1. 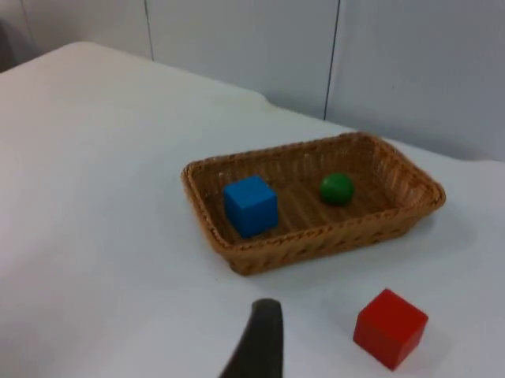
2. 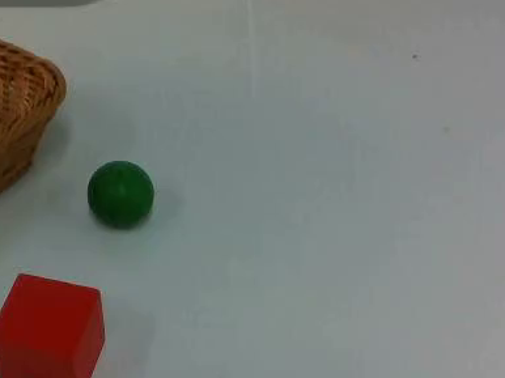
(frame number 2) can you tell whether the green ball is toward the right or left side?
left
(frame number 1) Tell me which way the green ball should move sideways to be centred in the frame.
left
